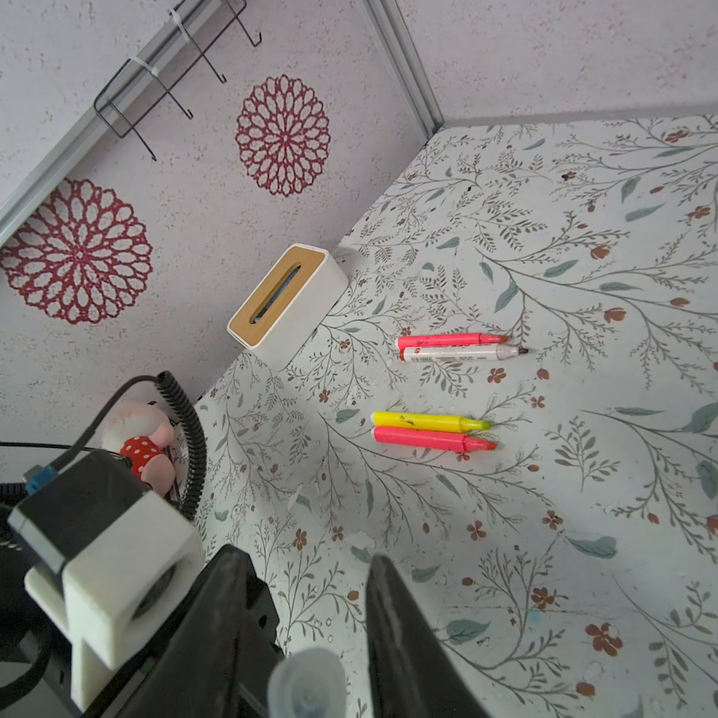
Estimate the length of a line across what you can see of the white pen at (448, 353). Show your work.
True size ≈ 12.5 cm
Endpoints: (401, 355), (528, 351)
Apparent size = √((528 − 401)² + (355 − 351)²) = 127 px
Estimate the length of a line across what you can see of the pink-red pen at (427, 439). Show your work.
True size ≈ 11.7 cm
Endpoints: (372, 433), (496, 447)
Apparent size = √((496 − 372)² + (447 − 433)²) = 125 px
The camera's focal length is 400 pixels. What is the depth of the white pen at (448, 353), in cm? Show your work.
Distance = focal length × true size / apparent size = 400 × 12.5 / 127 = 39.4 cm
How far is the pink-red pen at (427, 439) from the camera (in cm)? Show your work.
Distance = focal length × true size / apparent size = 400 × 11.7 / 125 = 37.4 cm
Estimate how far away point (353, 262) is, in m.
0.639
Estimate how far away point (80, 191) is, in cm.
58.4
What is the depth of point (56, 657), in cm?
17.2
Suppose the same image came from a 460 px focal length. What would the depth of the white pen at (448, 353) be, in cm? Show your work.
Distance = focal length × true size / apparent size = 460 × 12.5 / 127 = 45.3 cm
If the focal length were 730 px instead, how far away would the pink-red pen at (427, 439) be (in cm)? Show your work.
Distance = focal length × true size / apparent size = 730 × 11.7 / 125 = 68.3 cm
